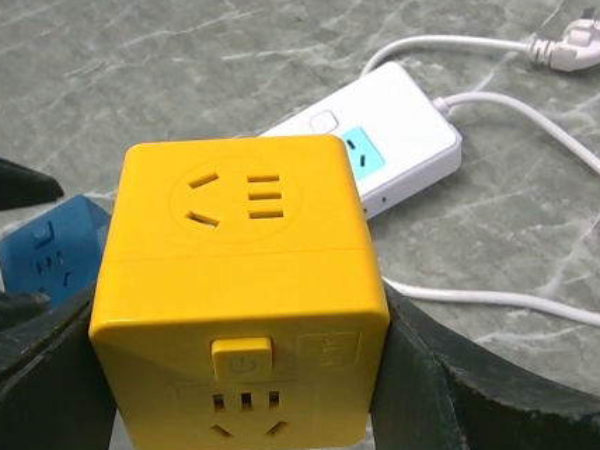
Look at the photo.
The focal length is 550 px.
What distance separates the yellow cube plug at (233, 234) from the camera? Give it in mm. Digits only. 118
Depth to pixel (14, 3), please. Give it in mm. Digits only. 532
What's the distance to pixel (554, 282) from the camera position? Give it in mm. Digits only. 315
Find the real distance, not the image one, between pixel (14, 3) and the yellow cube plug at (233, 234). Give it in mm. Digits only. 546
From the camera, how far is pixel (382, 345)? Give it in mm. Digits only. 114
How far does pixel (21, 246) lie from the point of view of this shot? Give it in mm. Digits only. 291
Find the depth of pixel (557, 189). Give it in mm. Digits only. 336
